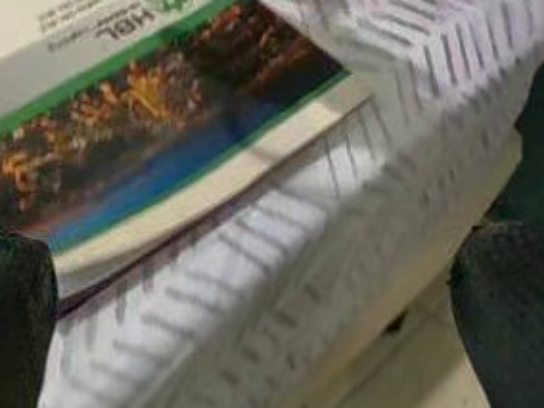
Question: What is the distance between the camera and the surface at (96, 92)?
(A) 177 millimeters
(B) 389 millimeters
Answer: (B) 389 millimeters

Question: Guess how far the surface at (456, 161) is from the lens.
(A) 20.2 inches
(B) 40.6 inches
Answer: (A) 20.2 inches

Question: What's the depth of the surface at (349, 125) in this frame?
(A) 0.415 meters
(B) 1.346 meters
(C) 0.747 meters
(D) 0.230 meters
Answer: (A) 0.415 meters

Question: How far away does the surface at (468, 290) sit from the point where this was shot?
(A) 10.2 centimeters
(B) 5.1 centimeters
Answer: (A) 10.2 centimeters

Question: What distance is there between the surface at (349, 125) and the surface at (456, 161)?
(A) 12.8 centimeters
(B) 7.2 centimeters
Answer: (A) 12.8 centimeters

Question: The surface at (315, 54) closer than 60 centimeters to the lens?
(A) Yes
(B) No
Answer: (A) Yes

